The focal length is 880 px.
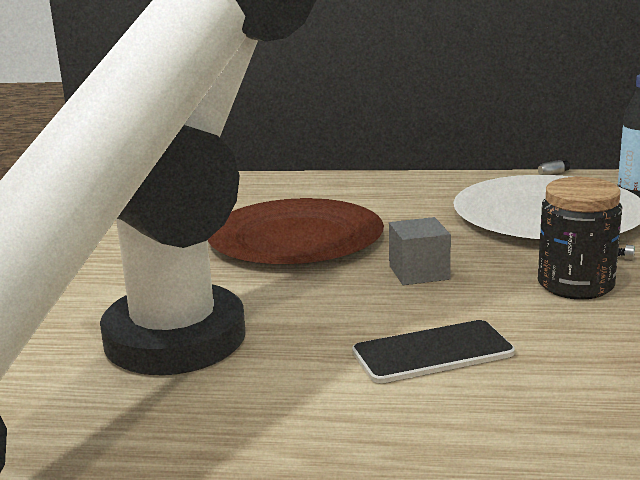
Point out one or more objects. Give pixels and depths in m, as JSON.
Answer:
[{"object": "cube", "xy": [419, 250], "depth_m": 0.991}, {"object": "phone", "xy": [431, 351], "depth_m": 0.847}]

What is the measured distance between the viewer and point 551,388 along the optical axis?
2.601ft

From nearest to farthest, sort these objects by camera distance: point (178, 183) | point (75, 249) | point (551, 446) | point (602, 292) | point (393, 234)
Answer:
1. point (75, 249)
2. point (551, 446)
3. point (178, 183)
4. point (602, 292)
5. point (393, 234)

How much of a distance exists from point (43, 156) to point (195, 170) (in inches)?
6.91

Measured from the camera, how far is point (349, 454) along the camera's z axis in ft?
2.345

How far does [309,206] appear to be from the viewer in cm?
122.7

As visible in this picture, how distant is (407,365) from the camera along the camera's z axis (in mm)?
824

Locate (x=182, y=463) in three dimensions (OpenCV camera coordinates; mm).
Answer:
(-111, 181, 713)

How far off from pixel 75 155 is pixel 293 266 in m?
0.456

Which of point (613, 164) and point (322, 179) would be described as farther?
point (613, 164)

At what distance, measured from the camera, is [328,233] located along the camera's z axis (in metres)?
1.150

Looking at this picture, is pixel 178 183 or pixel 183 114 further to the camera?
pixel 178 183

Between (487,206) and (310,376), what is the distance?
481 mm

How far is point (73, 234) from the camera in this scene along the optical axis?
2.067 ft

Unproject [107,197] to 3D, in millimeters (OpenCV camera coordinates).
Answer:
(-158, -32, 656)

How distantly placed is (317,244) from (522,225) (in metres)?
0.269

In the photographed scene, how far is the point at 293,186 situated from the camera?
1344 millimetres

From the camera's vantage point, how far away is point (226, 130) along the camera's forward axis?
1613mm
